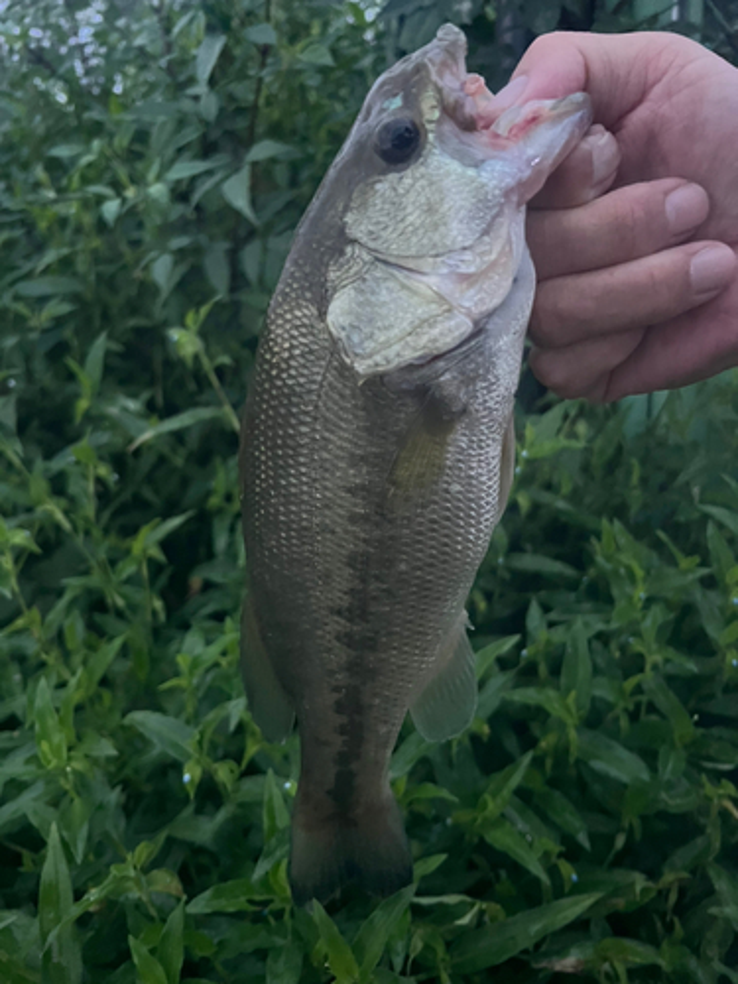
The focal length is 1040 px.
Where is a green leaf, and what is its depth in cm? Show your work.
Pixel: (514, 933)
Edge pixels: (451, 963), (599, 896)
Apparent size = √((599 - 451)² + (963 - 896)²) = 162 px
True size ≈ 6.2 cm
Depth = focal length · true size / apparent size = 1040 · 6.2 / 162 = 39.8 cm
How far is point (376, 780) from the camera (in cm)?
38.0
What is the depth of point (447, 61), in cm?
33.7
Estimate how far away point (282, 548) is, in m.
0.343
